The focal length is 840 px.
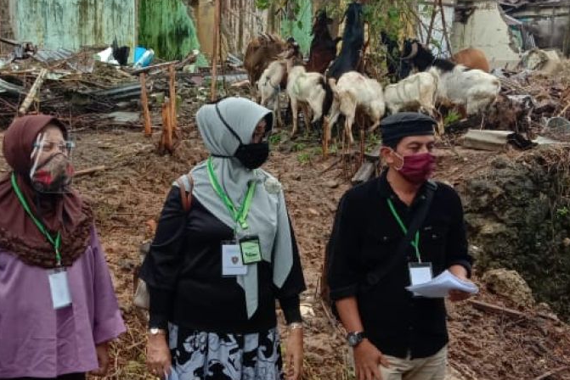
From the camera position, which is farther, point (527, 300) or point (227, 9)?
point (227, 9)

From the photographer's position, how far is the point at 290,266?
338 centimetres

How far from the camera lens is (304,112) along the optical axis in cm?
1037

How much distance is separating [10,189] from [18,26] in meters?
12.3

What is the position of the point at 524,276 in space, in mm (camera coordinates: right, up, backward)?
(2170, -793, -7784)

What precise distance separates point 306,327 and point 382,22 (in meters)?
5.62

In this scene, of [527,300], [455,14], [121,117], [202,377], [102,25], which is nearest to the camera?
[202,377]

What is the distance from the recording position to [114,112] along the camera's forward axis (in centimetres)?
1121

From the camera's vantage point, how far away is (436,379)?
11.5ft

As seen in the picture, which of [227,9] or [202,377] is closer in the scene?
[202,377]

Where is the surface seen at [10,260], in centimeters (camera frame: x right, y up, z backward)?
(-98, -25, -291)

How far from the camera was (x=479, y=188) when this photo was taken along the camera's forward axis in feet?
25.5

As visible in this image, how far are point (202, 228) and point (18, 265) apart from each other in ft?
2.31

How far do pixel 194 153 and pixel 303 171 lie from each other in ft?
4.03

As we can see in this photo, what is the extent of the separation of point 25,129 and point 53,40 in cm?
1270

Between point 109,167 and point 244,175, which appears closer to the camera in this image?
point 244,175

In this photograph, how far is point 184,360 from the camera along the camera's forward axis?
3.21 metres

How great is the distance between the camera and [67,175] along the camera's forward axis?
9.84 feet

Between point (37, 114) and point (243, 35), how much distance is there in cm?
1485

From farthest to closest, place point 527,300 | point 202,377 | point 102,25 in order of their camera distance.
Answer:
point 102,25, point 527,300, point 202,377

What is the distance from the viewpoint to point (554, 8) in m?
22.9

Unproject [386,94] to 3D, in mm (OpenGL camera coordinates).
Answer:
(1173, 1107, -9812)

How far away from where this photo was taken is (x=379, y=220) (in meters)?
3.40
